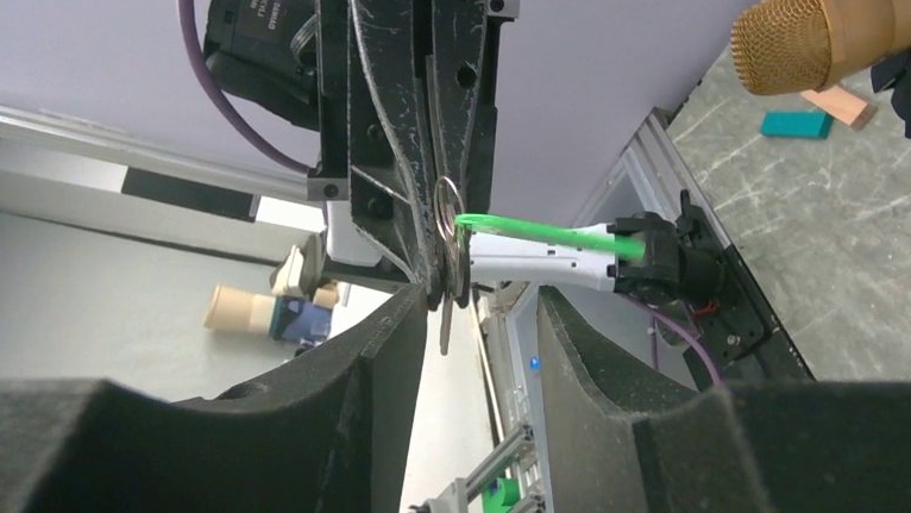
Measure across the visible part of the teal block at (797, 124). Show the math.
Real size ≈ 7.1 cm
Endpoints: (762, 124), (830, 124)
Size in the image = 830 − 762 = 68 px
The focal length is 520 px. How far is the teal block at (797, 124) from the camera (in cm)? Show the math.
Distance = focal length × real size / size in the image = 520 × 7.1 / 68 = 54.3 cm
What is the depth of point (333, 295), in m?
3.049
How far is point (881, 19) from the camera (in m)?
0.205
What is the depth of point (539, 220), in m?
0.939
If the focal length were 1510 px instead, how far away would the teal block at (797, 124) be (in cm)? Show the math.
Distance = focal length × real size / size in the image = 1510 × 7.1 / 68 = 157.7 cm
